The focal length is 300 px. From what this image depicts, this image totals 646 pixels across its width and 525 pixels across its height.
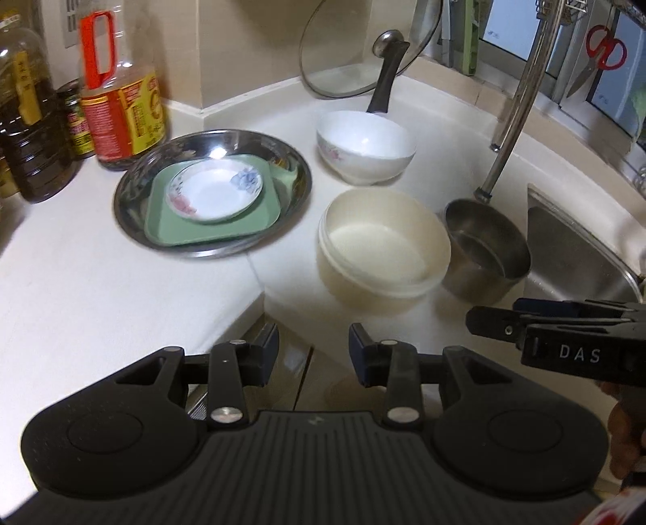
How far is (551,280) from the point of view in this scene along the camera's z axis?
1.747ft

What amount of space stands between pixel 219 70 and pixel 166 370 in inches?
15.30

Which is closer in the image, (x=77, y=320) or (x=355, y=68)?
(x=77, y=320)

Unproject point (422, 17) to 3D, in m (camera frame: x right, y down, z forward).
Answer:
(0.238, -0.527, 0.480)

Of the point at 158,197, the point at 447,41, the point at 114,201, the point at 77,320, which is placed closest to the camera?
the point at 77,320

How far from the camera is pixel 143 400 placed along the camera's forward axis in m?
0.059

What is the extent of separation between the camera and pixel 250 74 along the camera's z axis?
0.383 m

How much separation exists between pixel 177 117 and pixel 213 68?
92 mm

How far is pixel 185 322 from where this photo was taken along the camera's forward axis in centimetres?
22.8

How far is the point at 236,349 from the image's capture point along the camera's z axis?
0.096 m

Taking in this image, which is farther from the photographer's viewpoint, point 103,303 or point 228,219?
point 228,219

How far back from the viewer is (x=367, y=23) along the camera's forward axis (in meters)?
0.533

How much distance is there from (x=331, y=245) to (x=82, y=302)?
239mm

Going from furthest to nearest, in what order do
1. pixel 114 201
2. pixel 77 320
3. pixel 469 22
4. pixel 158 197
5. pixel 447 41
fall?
pixel 447 41 → pixel 469 22 → pixel 158 197 → pixel 114 201 → pixel 77 320

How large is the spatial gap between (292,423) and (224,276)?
21.8 cm

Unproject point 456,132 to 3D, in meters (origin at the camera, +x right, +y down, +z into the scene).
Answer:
(0.300, -0.261, 0.552)

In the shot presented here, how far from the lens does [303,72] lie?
1.451ft

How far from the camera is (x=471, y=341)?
24.6 cm

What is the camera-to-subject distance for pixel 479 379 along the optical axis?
2.96 inches

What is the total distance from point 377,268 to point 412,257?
46 millimetres

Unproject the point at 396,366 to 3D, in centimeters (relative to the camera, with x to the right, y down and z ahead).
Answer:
(2.4, 3.3, 8.4)

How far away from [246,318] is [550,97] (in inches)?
32.53

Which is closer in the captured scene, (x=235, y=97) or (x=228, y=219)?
(x=228, y=219)
